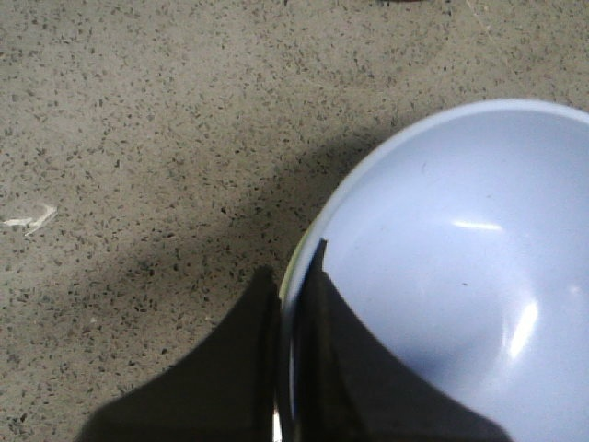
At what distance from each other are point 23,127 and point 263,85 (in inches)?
4.39

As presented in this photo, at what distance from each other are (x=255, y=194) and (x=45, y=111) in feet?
0.34

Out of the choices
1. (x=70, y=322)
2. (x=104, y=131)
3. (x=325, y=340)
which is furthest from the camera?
(x=104, y=131)

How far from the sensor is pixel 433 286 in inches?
6.53

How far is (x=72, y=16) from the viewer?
0.22 meters

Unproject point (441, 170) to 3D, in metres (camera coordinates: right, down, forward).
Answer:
(0.048, -0.010, 0.150)

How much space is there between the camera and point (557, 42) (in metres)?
0.25

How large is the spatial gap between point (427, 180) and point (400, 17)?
13.2cm

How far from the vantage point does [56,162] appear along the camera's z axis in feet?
0.67

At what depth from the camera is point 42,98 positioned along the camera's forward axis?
0.21 meters

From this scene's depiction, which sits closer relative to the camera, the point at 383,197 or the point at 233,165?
the point at 383,197

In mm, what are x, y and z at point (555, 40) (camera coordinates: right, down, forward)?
(145, -90, 254)

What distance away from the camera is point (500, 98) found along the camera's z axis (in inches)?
9.51

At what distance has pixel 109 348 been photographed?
0.19m

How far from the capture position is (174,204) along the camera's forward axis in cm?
20.7

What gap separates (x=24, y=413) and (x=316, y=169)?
15.8cm

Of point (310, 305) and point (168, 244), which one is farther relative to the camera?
point (168, 244)

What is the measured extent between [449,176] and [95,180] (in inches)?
5.95

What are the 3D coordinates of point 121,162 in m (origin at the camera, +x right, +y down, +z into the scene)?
(-0.079, -0.018, 0.209)

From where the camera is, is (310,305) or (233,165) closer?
(310,305)

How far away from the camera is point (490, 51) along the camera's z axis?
9.74 inches

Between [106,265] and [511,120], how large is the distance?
0.546 ft

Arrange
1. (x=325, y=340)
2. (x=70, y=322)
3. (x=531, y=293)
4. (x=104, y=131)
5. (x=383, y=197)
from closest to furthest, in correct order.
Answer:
(x=325, y=340) → (x=383, y=197) → (x=531, y=293) → (x=70, y=322) → (x=104, y=131)
